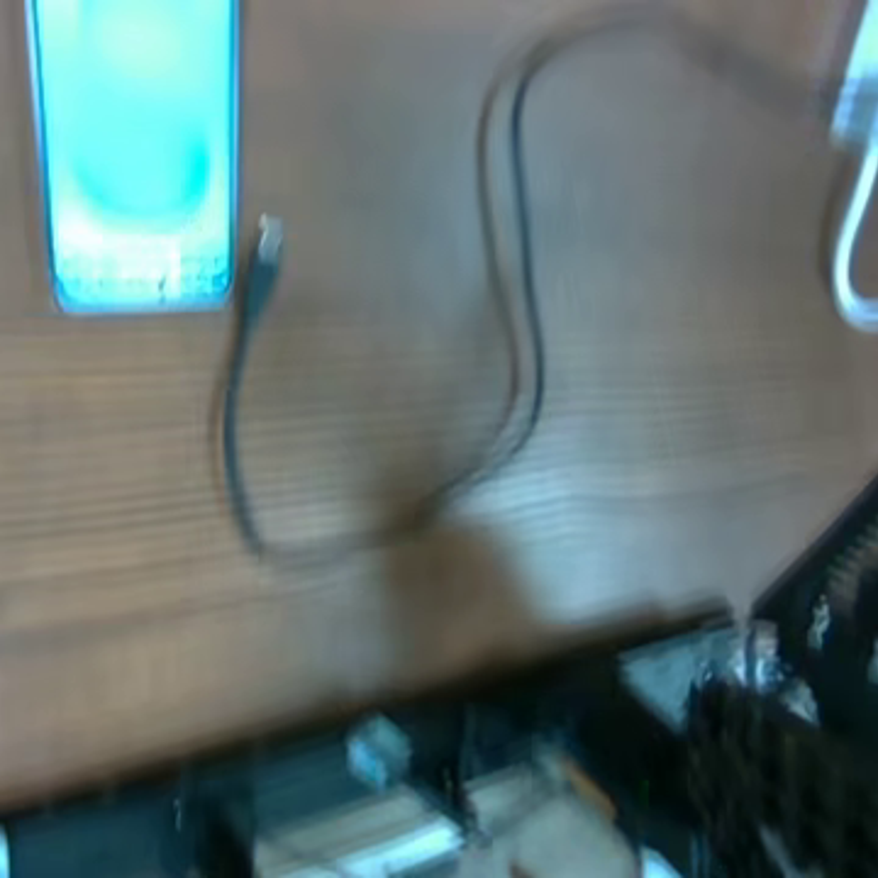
<question>For a student exercise: find the displacement, in the gripper frame, from the fingertips to the small rectangular smartphone at [132, 59]. I need it in m. A rough figure will do. Format: JSON Use signs: + is right and down and forward.</question>
<answer>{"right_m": -0.07, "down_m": -0.07, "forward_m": 0.24}</answer>
